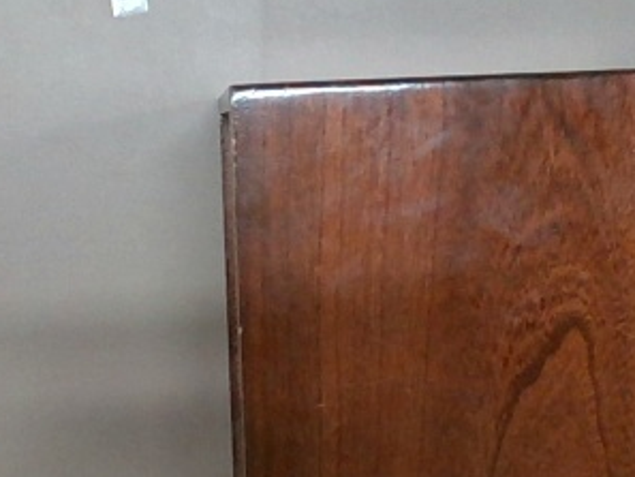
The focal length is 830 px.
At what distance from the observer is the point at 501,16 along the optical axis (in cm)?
59.8

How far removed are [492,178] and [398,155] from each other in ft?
0.146

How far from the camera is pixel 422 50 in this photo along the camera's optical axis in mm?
593

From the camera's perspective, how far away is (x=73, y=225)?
57.2 centimetres

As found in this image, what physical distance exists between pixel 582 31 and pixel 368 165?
0.295 metres

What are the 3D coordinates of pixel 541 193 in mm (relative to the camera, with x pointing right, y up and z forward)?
(100, 21, 398)

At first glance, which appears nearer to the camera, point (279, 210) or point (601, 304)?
point (279, 210)

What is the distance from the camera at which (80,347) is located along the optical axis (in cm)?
58.5

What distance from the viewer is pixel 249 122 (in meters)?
0.375

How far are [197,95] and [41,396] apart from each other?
0.247 meters

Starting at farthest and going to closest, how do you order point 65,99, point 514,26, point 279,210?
point 514,26 > point 65,99 > point 279,210

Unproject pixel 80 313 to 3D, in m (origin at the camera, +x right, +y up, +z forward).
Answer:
(-0.171, -0.054, 0.581)

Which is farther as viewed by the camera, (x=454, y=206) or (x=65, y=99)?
(x=65, y=99)

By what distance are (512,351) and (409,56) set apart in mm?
259

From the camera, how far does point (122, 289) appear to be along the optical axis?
1.915 feet

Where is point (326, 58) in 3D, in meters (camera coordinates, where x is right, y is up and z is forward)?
(0.004, 0.125, 0.583)

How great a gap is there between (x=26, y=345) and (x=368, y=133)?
0.328 meters

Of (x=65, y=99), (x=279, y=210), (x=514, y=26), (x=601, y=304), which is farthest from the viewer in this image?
(x=514, y=26)

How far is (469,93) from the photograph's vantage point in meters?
0.388

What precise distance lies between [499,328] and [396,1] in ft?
0.903

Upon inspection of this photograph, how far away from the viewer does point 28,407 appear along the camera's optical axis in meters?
0.585

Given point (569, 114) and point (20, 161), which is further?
point (20, 161)

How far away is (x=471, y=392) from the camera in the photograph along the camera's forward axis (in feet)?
1.334
